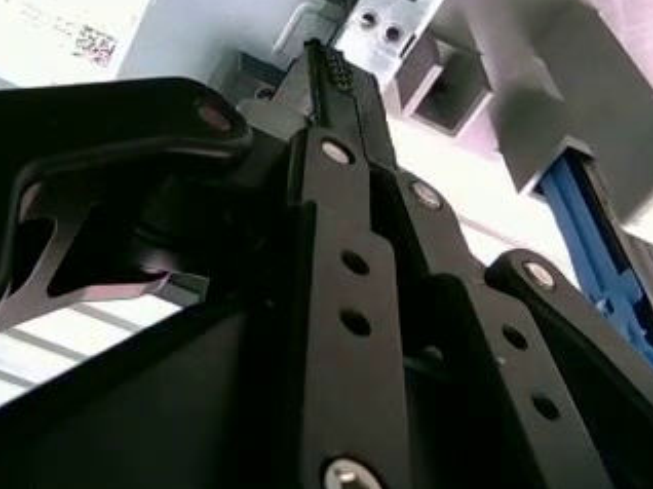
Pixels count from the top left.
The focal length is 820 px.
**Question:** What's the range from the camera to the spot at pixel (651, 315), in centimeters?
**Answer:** Looks like 29.1 cm.

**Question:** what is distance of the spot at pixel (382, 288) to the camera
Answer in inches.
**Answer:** About 3.7 in from the camera.

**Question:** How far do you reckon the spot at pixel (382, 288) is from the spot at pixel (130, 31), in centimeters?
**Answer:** roughly 13.9 cm

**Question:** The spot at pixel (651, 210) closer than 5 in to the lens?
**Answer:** no

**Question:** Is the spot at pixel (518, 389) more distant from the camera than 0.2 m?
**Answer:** no

